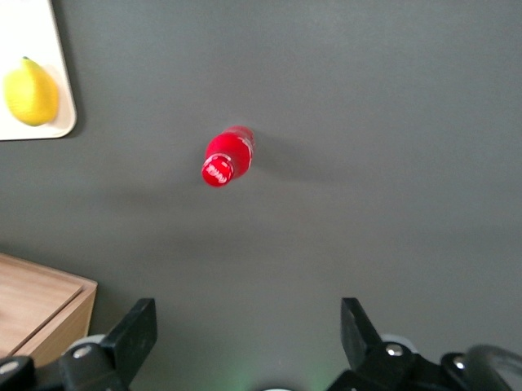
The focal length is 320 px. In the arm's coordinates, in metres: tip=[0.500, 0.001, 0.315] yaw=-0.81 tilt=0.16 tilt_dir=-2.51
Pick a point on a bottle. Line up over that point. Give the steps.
Bottle: at (229, 155)
Where the gripper would land: (263, 170)
Offset right in the picture ≈ -0.025 m
Offset up in the picture ≈ 0.049 m
Picture right, in the arm's axes = (cos(yaw), sin(yaw)) = (cos(-0.81), sin(-0.81)) = (0.689, -0.724)
Picture up, in the arm's axes = (-sin(yaw), cos(yaw)) = (0.724, 0.689)
Move = offset right · picture right + offset up · picture up = -0.025 · (0.689, -0.724) + 0.049 · (0.724, 0.689) = (0.018, 0.052) m
Target = tip + move = (0.500, 0.001) + (0.018, 0.052) = (0.518, 0.053) m
Length of the move = √(0.018² + 0.052²) = 0.055 m
Lined up to begin with (within 0.02 m)? 0.055 ≥ 0.02, so no
